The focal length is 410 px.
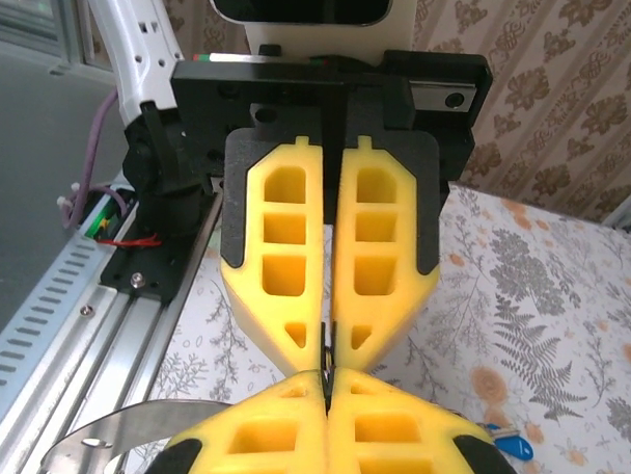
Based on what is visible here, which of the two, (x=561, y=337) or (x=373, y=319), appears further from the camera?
(x=561, y=337)

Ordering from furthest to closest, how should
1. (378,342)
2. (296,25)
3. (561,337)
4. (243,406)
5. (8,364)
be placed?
(561,337), (8,364), (296,25), (378,342), (243,406)

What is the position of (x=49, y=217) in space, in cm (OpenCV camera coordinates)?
(-27.9, -2.0, 42.3)

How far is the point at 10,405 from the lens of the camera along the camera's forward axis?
0.30 meters

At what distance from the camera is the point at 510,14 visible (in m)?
0.56

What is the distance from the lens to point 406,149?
112 mm

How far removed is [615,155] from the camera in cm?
70.0

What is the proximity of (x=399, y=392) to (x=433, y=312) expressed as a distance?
0.41 metres

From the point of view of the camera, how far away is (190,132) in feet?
0.44

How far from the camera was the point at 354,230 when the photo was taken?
0.10 meters

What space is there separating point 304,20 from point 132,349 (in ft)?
1.06

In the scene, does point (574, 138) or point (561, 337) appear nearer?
point (561, 337)

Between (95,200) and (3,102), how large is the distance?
220 millimetres

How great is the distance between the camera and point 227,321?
0.39 meters

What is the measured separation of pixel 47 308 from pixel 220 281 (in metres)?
0.15

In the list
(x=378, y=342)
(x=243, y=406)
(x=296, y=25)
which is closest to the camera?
(x=243, y=406)

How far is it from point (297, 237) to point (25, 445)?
12.02 inches

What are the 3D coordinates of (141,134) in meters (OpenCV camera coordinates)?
(-0.148, -0.087, 0.345)

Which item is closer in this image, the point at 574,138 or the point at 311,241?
the point at 311,241

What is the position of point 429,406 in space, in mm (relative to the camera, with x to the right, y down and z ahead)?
(20, 30, 71)

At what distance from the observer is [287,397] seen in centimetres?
7.7

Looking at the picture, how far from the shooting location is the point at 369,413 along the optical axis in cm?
7.0
